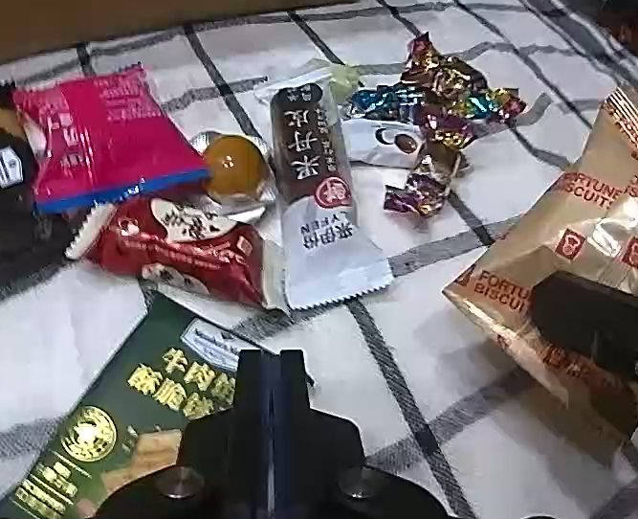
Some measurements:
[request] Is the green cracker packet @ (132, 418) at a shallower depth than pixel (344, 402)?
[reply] Yes
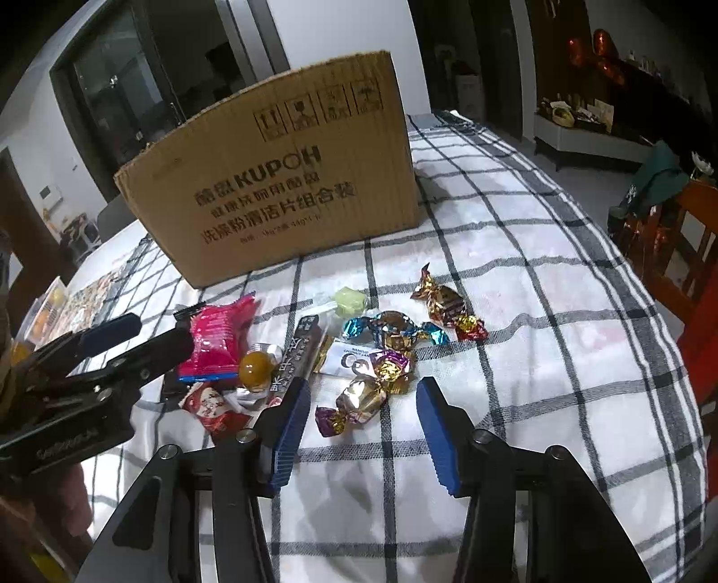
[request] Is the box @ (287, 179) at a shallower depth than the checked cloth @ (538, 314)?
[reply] No
